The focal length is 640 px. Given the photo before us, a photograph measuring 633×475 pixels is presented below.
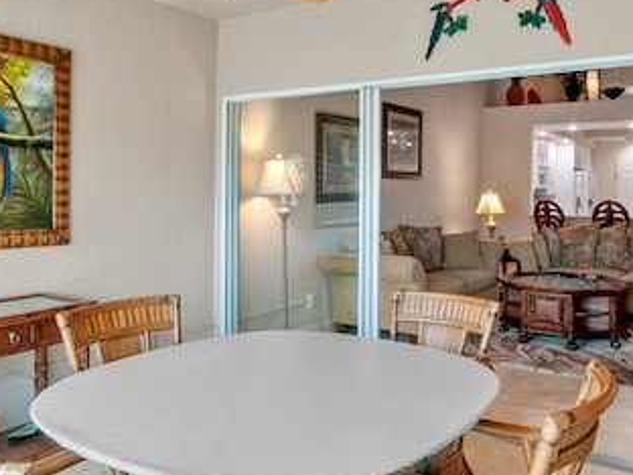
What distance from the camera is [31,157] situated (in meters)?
3.48

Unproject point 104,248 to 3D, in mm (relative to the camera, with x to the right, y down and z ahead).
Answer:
(-1232, 66, 3870)

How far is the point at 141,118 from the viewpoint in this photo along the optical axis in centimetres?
404

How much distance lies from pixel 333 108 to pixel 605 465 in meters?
2.55

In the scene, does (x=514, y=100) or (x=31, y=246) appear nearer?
(x=31, y=246)

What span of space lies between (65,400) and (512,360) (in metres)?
3.83

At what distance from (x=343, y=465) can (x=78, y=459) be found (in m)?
0.73

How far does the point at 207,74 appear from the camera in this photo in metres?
4.46

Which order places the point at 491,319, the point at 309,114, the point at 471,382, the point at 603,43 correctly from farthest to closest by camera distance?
1. the point at 309,114
2. the point at 603,43
3. the point at 491,319
4. the point at 471,382

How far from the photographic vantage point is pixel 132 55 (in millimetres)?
3989

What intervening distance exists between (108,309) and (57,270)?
1348 mm

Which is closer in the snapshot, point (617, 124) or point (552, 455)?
point (552, 455)

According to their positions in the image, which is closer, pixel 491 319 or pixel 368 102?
pixel 491 319

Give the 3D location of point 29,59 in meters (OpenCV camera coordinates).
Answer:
(-1.48, -0.93, 3.47)

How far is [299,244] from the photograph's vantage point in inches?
169

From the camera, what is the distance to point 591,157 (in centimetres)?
940

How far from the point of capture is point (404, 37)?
3.62m

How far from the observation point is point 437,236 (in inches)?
241

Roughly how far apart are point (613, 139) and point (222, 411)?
8694 mm

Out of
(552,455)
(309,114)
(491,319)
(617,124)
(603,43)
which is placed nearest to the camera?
(552,455)

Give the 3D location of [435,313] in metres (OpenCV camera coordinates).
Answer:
(0.47, 0.30, 2.46)

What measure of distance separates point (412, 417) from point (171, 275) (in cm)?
289

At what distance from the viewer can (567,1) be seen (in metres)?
3.09
